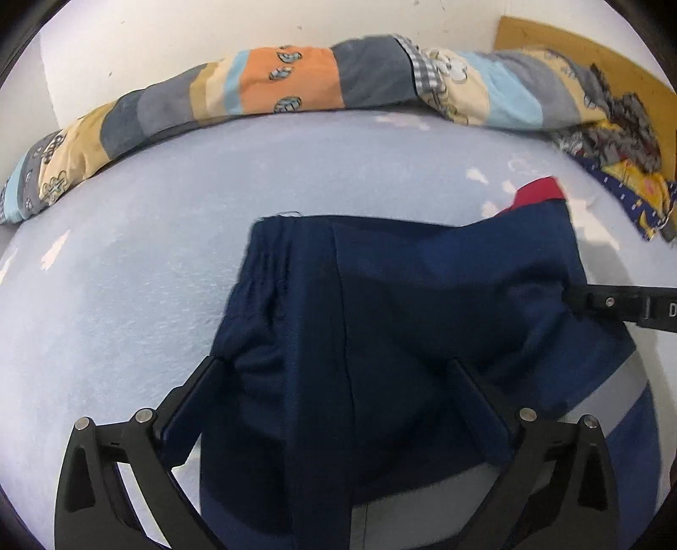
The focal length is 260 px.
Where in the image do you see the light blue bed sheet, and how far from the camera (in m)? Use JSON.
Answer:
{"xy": [127, 275], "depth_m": 0.166}

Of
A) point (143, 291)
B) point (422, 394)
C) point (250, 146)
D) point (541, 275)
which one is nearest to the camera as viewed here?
point (422, 394)

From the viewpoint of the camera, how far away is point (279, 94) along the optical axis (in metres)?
0.34

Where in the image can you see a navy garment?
[402,296]

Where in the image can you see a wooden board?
[552, 43]

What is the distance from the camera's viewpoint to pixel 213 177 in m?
0.25

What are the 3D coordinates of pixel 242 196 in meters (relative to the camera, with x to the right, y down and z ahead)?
(-0.087, -0.080, 0.221)

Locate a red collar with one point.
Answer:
(540, 193)

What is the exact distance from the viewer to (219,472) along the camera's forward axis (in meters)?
0.08

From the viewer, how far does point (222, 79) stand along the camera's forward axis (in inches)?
11.96

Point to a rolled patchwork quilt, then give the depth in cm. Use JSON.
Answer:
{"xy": [288, 81], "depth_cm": 32.1}

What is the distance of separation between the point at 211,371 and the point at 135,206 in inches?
10.49

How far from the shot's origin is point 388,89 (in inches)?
12.95

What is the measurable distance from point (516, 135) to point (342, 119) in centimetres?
35.6

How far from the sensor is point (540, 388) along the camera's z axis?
0.300 ft

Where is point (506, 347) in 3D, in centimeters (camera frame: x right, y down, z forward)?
(8.4, 3.2, 10.6)

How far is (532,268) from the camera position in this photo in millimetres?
116

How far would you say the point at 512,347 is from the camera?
0.350ft

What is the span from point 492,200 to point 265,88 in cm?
37.7

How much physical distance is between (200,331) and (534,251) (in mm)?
202

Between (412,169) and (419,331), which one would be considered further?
(412,169)

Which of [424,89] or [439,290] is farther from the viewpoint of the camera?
[424,89]
